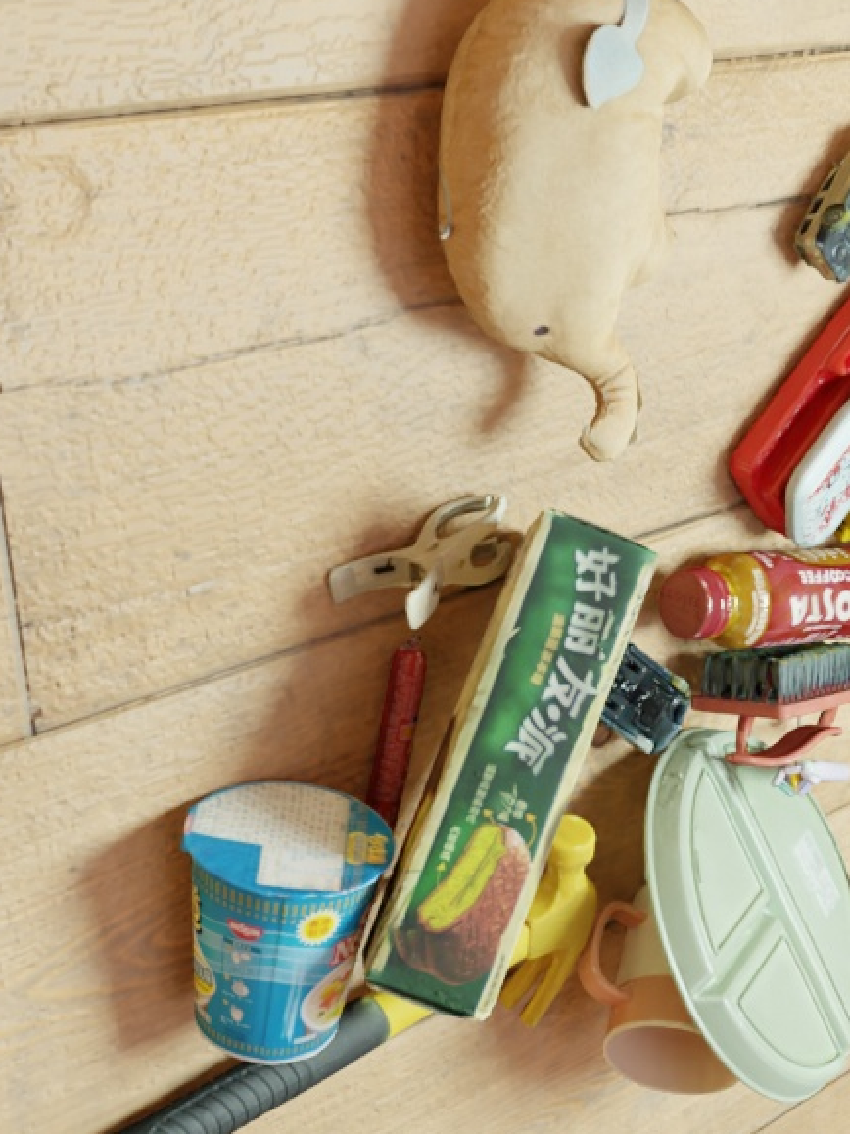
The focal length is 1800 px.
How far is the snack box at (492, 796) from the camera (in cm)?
88.1
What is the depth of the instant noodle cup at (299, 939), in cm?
85.8
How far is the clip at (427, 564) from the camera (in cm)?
88.1
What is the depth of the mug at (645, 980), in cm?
106.9
